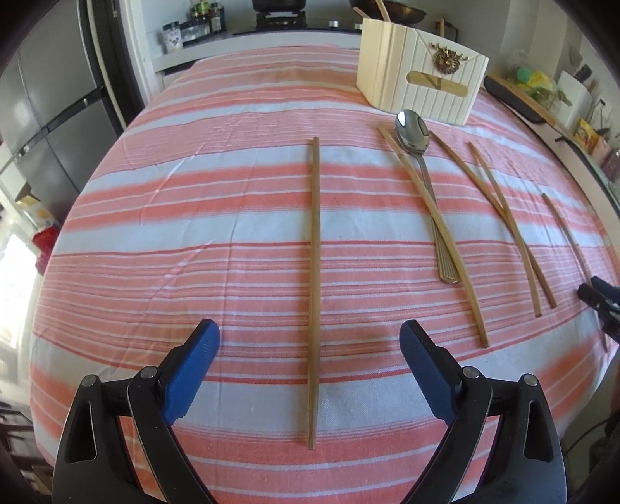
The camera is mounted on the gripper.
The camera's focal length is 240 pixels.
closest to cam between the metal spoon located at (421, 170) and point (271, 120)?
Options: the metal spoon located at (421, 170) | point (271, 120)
the metal spoon located at (421, 170)
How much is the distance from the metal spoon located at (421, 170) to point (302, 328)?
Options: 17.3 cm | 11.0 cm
17.3 cm
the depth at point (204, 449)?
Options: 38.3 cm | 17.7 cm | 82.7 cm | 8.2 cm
8.2 cm
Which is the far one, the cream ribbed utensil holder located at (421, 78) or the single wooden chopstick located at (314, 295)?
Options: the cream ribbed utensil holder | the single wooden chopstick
the cream ribbed utensil holder
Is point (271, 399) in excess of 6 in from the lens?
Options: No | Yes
No
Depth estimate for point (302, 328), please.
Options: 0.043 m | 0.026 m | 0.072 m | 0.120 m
0.120 m
